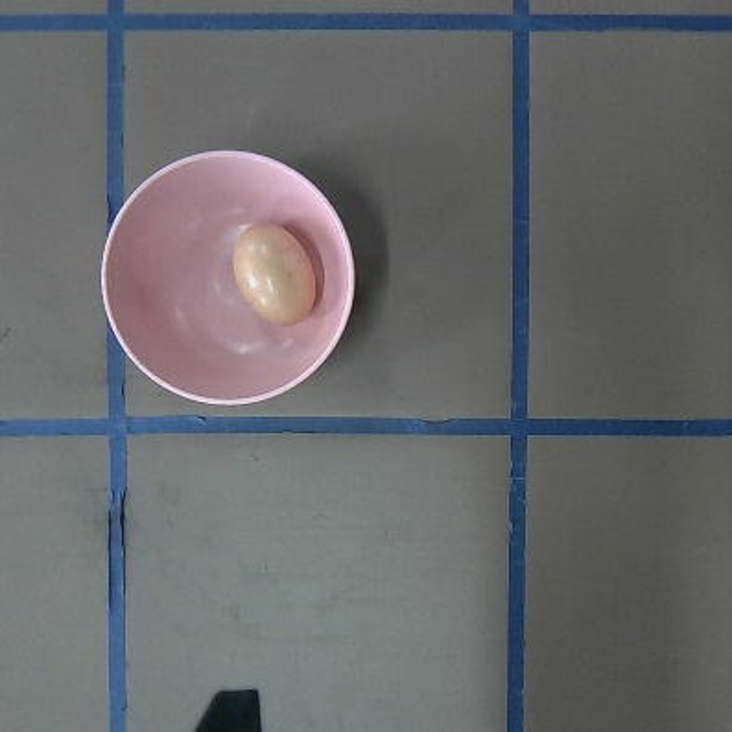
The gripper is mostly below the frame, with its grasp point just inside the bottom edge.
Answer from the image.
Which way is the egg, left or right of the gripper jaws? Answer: Left.
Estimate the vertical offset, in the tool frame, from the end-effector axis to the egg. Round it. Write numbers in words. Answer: Ten centimetres up.
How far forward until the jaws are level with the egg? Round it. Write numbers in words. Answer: Thirty-two centimetres.
